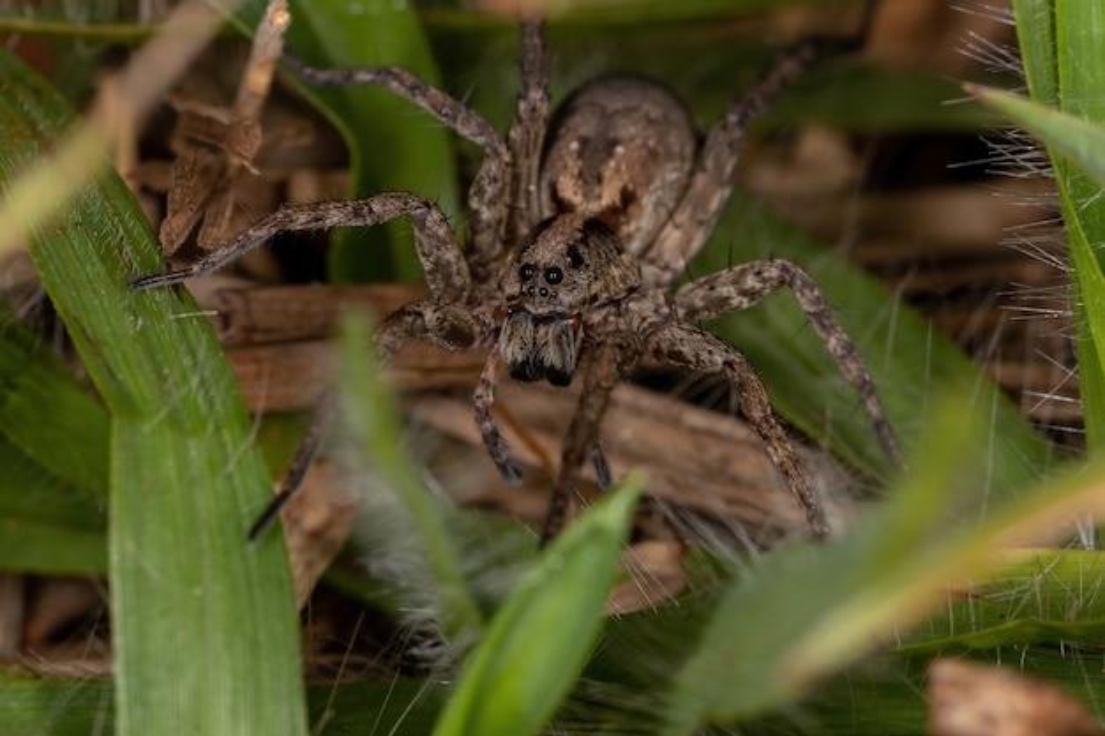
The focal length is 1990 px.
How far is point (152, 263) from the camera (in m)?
0.091
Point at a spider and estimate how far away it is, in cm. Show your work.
Pixel: (578, 258)
Endpoints: (138, 279), (826, 306)
Size in the image = √((826 - 138)² + (306 - 279)²) = 689 px
True size ≈ 3.6 cm
Depth = focal length · true size / size in the image = 1990 · 3.6 / 689 = 10.4 cm
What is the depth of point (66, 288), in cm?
8.7
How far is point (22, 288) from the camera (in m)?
0.098
